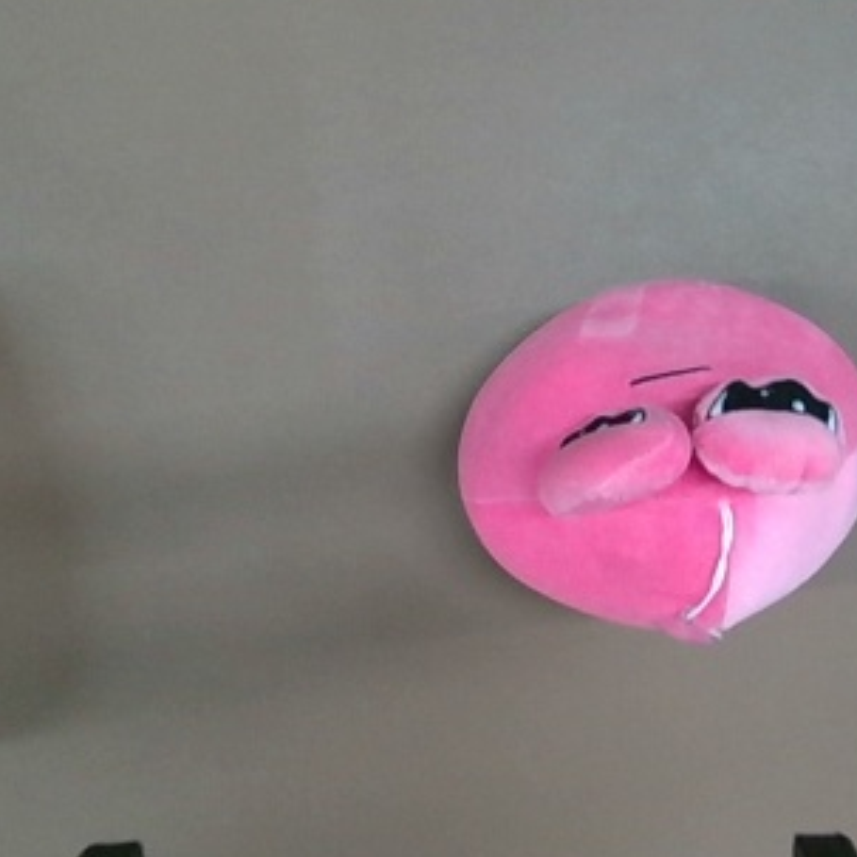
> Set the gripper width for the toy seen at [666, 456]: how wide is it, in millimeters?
Approx. 169 mm.
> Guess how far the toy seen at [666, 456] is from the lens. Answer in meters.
Approx. 0.399 m.
